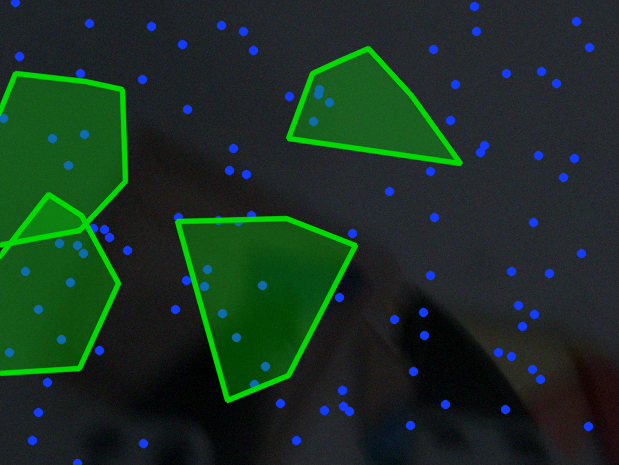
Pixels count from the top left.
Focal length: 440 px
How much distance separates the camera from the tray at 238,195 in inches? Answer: 7.7
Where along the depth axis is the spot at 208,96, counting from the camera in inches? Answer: 7.6
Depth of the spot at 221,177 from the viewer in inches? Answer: 7.6
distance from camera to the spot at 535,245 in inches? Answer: 7.5
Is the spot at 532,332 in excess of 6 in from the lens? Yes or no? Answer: yes
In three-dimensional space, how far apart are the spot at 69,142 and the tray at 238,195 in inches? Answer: 3.2
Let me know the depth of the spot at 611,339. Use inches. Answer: 7.8
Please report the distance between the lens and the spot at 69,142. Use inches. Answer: 7.9
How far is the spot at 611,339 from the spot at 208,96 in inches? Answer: 8.3
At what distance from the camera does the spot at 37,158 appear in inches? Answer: 8.1
